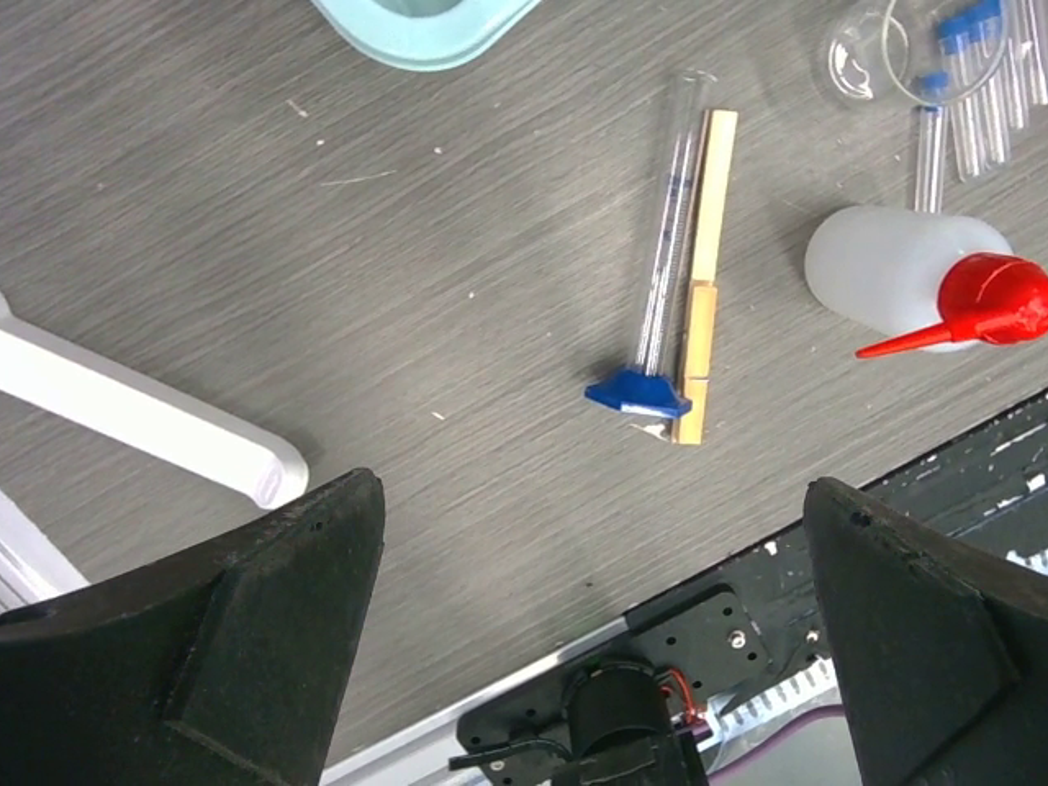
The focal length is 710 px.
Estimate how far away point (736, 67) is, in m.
0.352
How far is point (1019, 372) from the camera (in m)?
0.426
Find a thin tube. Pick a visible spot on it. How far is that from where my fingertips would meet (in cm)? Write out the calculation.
Where the fingertips would meet: pixel (592, 482), depth ≈ 14.9 cm
Thin tube: pixel (693, 81), depth ≈ 33.9 cm
Ahead = object depth - fingertip depth = 33.9 - 14.9 = 19.0 cm
Right of the fingertips ≈ 4.6 cm
Down from the fingertips ≈ -17.0 cm
Total distance = sqrt(ahead^2 + right^2 + down^2) = sqrt(19.0^2 + 4.6^2 + (-17.0)^2) = 25.9 cm
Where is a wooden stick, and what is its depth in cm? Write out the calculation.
Pixel: (722, 121)
Opposite edges: (686, 445), (723, 109)
Apparent size = sqrt((723 - 686)^2 + (445 - 109)^2) = 338 px
Real size ≈ 17.5 cm
Depth = focal length * real size / apparent size = 710 * 17.5 / 338 = 36.8 cm
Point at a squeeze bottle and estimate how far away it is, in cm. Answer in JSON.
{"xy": [919, 274], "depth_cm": 28.9}
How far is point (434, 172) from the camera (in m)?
0.350
